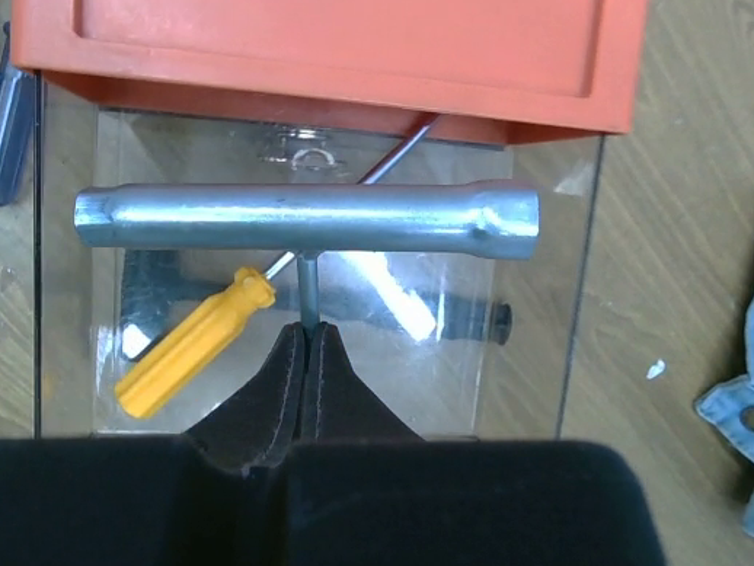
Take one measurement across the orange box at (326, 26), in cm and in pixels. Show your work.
Actual size ≈ 16.1 cm
Edges: (12, 26), (644, 26)
Apparent size = 644 − 12 = 632 px
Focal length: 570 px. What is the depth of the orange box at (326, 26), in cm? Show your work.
Depth = focal length × actual size / apparent size = 570 × 16.1 / 632 = 14.5 cm
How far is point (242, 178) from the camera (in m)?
0.288
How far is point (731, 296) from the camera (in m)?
0.345
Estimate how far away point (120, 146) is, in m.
0.277
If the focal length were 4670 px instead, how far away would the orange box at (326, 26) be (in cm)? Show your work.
Depth = focal length × actual size / apparent size = 4670 × 16.1 / 632 = 119.0 cm
